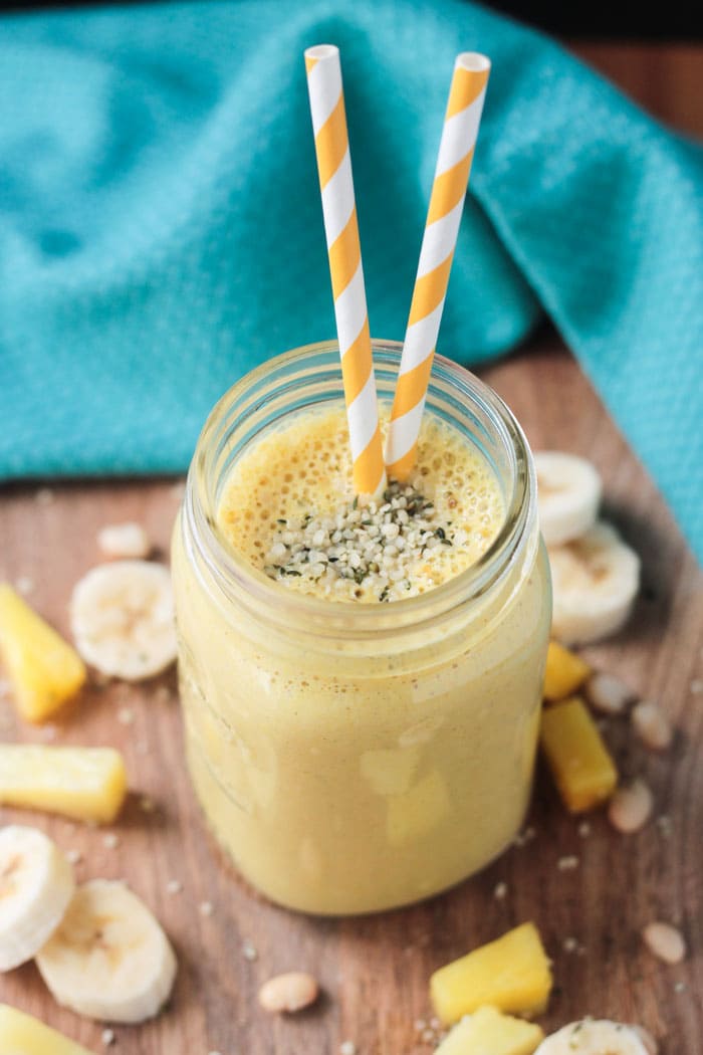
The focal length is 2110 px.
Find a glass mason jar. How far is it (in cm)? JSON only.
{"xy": [359, 682], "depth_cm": 42.4}
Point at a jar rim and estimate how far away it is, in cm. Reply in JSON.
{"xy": [347, 611], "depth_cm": 40.7}
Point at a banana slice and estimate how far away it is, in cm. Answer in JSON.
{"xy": [108, 956], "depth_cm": 48.1}
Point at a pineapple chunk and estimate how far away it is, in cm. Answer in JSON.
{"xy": [495, 977], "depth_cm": 47.8}
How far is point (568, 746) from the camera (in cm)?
51.2
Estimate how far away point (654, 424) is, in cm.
55.5
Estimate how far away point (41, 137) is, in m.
0.588
